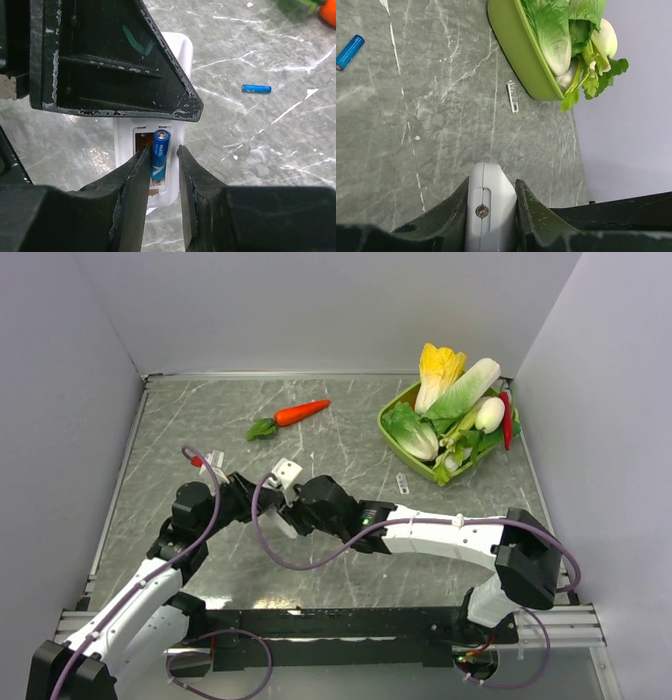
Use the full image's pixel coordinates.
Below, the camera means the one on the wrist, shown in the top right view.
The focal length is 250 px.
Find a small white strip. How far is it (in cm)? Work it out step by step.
Location: (512, 97)
Endpoints: (510, 80), (516, 112)
Apparent size = √((516 − 510)² + (112 − 80)²) = 33 px
Real size ≈ 6.2 cm
Depth = focal length × real size / apparent size = 250 × 6.2 / 33 = 47.0 cm
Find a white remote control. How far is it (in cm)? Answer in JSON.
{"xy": [490, 223], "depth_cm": 9.6}
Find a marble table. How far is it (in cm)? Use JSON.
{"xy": [370, 140], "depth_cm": 25.3}
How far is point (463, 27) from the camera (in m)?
0.399
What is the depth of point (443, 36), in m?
0.357
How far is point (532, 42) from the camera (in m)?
0.423
